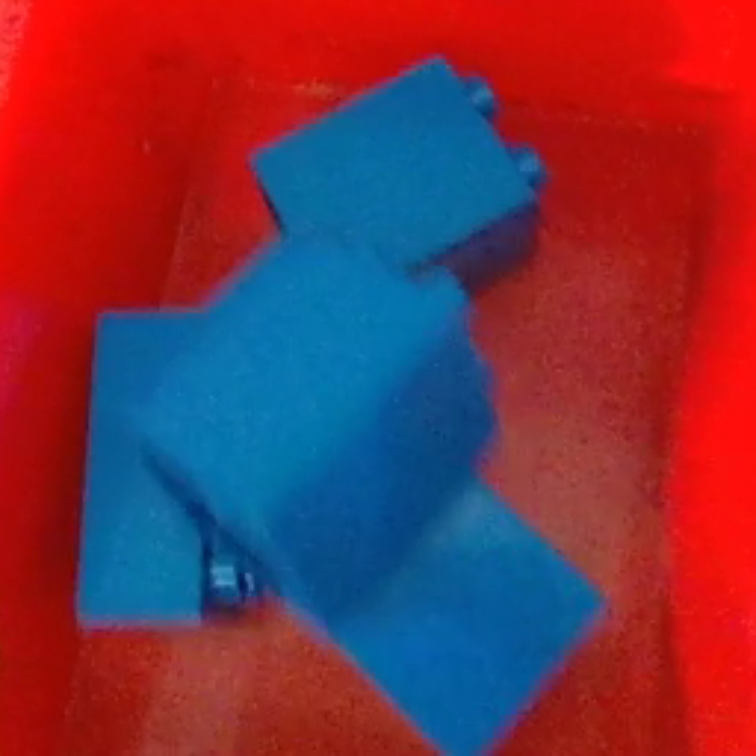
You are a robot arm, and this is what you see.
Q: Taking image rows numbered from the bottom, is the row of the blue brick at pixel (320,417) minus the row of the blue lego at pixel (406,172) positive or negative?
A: negative
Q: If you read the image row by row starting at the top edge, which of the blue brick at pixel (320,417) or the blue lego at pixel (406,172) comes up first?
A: the blue lego
